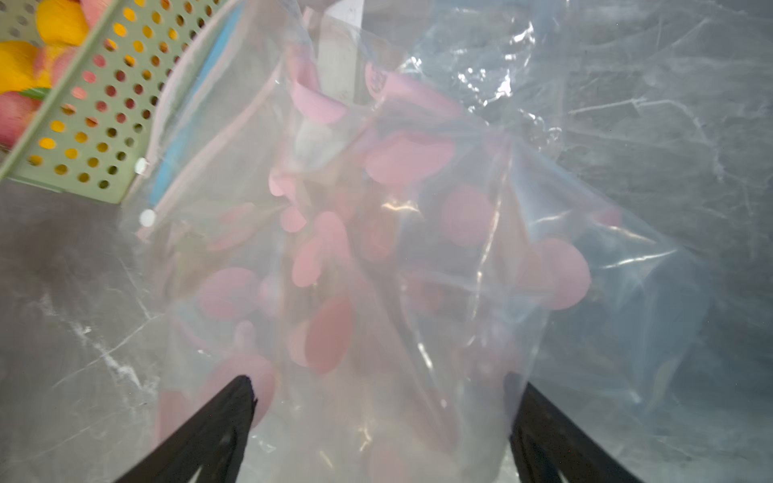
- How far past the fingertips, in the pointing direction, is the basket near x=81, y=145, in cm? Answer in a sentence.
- Along the tool axis, the basket near x=81, y=145 sits beyond the tool tip by 17.2 cm.
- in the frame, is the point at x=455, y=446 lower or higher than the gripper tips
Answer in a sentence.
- In the frame, the point at x=455, y=446 appears lower than the gripper tips.
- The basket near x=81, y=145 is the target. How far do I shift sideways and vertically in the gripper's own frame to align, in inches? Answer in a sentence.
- To line the gripper up with the basket near x=81, y=145 in its own frame, it should move 10.0 in left and 2.0 in up.
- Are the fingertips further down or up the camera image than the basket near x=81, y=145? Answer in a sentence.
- In the camera image, the fingertips appear further down.
